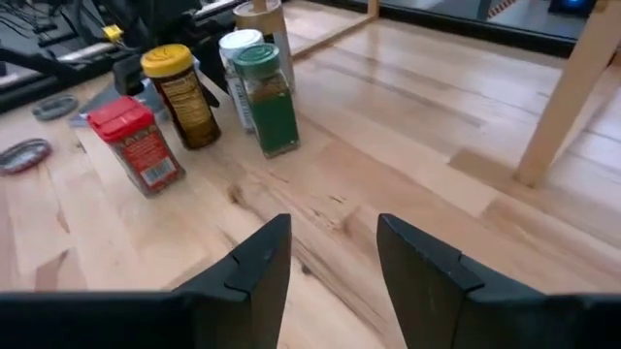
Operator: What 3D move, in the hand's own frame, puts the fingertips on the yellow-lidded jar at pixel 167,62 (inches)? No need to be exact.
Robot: The gripper should go 6 in to the left, 2 in up and 9 in forward.
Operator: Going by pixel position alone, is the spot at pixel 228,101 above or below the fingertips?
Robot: In the shot, the spot at pixel 228,101 is above the fingertips.
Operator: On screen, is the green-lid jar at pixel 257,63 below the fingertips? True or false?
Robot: False.
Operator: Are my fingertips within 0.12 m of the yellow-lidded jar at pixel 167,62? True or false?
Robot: false
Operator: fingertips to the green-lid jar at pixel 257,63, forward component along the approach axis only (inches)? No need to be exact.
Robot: 8 in along the approach axis.
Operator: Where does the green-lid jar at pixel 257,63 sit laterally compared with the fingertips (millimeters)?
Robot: Looks like 56 mm to the left.
